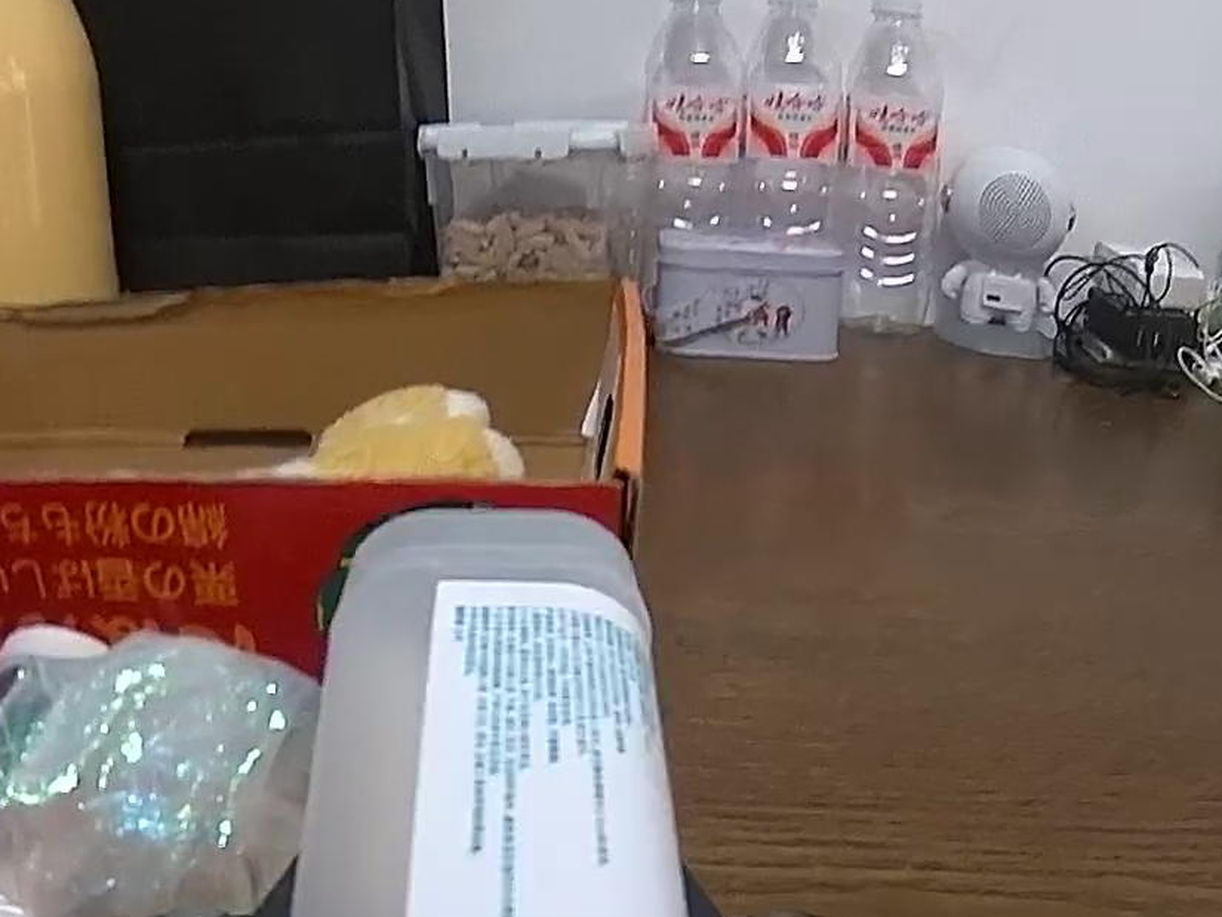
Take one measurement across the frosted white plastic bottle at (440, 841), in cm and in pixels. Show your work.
Physical size ≈ 3.5 cm
Edges: (302, 841), (674, 841)
Apparent size = 674 - 302 = 372 px
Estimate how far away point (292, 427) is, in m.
0.476
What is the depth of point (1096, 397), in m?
0.560
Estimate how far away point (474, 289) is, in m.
0.438
